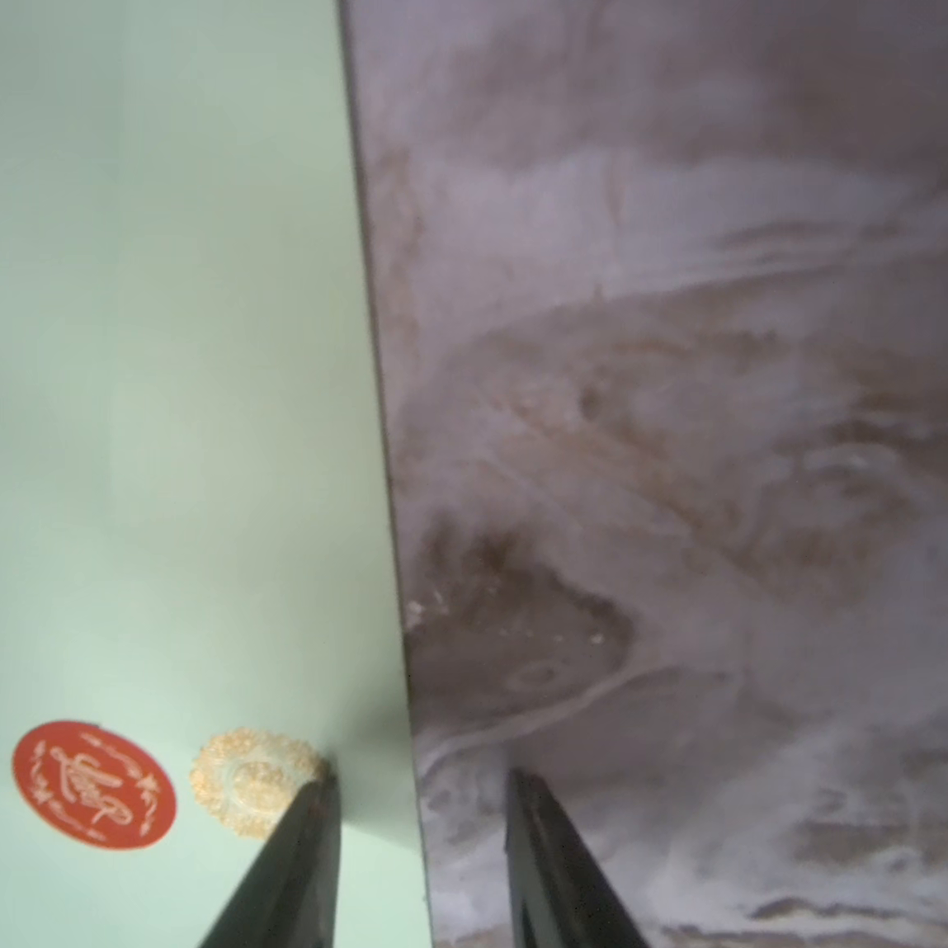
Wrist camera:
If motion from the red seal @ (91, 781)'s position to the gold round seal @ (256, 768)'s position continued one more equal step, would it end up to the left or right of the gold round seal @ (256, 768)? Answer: right
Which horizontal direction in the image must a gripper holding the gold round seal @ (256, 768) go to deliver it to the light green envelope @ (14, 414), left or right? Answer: left
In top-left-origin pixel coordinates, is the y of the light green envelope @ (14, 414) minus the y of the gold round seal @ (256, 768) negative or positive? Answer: negative
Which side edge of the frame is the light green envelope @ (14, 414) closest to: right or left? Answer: left
